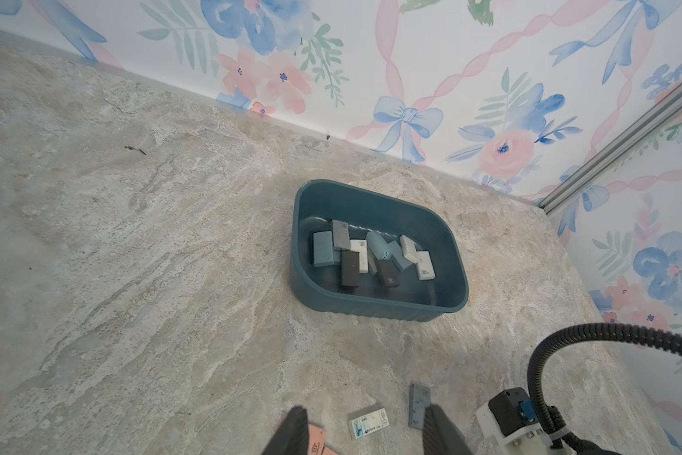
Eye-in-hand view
- What is the remaining forward travel for the fingers to reach the dark grey eraser at (339, 226)?
1) 18.4in
2) 13.0in
- 2
- Does the TCP fall short of the teal eraser at (375, 239) after 32in along its heading?
1) No
2) Yes
- 1
- Can you see if the teal storage box at (327, 200) is left of the fingertips?
1) No
2) Yes
- 2
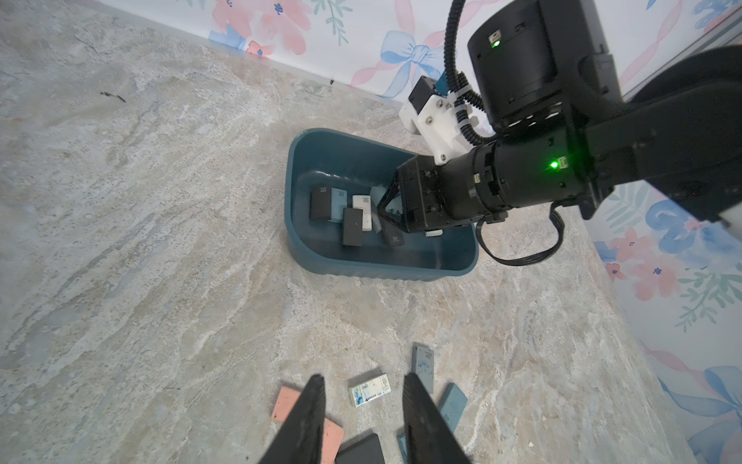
- What is the remaining forward travel for the fingers to reach the white eraser at (372, 389)?
1) 4.3in
2) 7.5in
- 1
- Does the TCP fall short of the labelled eraser at (320, 200) after 20in along its heading?
1) Yes
2) No
- 2
- Can you see if the labelled eraser at (320, 200) is left of the fingertips?
1) Yes
2) No
- 1
